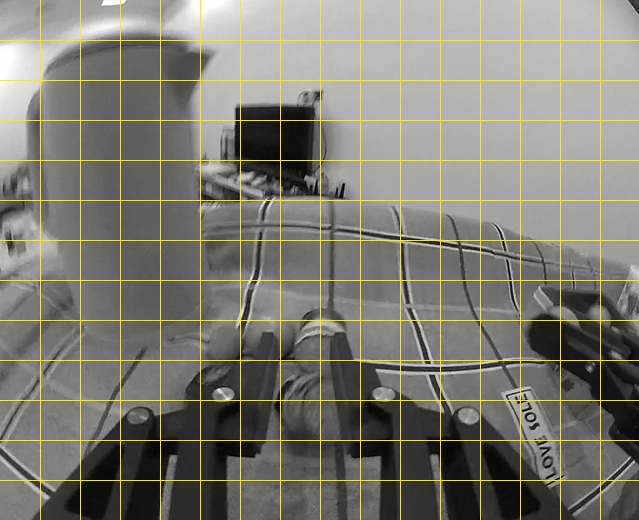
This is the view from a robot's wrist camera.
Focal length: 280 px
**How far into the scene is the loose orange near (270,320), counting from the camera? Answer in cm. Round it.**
19 centimeters

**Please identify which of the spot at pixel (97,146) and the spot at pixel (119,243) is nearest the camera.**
the spot at pixel (97,146)

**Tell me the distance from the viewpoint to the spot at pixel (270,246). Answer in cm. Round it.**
29 centimeters

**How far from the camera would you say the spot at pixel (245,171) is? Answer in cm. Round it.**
198 centimeters

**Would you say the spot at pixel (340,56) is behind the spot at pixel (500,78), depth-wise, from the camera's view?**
yes

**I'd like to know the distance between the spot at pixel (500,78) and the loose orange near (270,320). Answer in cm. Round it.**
142 centimeters

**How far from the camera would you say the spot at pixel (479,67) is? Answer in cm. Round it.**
93 centimeters

